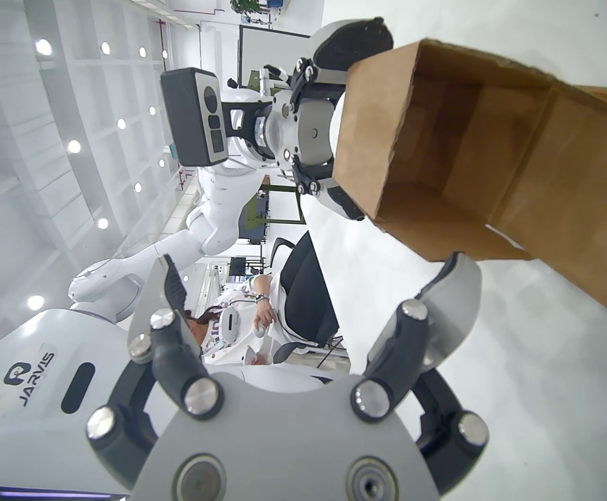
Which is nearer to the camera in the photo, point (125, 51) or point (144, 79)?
point (125, 51)

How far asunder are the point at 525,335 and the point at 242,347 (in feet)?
3.313

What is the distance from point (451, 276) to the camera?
0.257 feet

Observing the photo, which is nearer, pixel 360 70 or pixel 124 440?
pixel 124 440

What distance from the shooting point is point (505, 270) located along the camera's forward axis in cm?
12.3

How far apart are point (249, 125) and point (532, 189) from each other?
0.246 meters

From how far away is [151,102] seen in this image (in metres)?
5.430

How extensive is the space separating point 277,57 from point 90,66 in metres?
5.024

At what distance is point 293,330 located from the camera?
906 millimetres

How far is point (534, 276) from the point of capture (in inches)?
4.25

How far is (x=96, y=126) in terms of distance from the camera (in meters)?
4.142

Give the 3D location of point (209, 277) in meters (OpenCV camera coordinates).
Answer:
(-2.357, 1.035, 5.776)

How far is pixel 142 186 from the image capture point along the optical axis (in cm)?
548.7

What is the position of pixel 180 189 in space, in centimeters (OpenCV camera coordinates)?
(-366.0, -144.9, 677.3)

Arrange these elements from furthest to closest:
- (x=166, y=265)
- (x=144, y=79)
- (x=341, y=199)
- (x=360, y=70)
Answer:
(x=144, y=79) > (x=341, y=199) > (x=360, y=70) > (x=166, y=265)

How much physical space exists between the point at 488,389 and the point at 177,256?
57.2 centimetres

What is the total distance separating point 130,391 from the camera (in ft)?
0.211

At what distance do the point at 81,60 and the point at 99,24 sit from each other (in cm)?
89.5

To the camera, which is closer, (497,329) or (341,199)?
(497,329)

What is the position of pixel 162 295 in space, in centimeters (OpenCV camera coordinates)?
(-5.5, 2.3, 8.7)

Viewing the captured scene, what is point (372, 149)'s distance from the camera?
0.382 ft

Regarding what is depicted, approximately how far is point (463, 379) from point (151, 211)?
275.11 inches

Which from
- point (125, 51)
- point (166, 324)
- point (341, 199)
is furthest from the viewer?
point (125, 51)
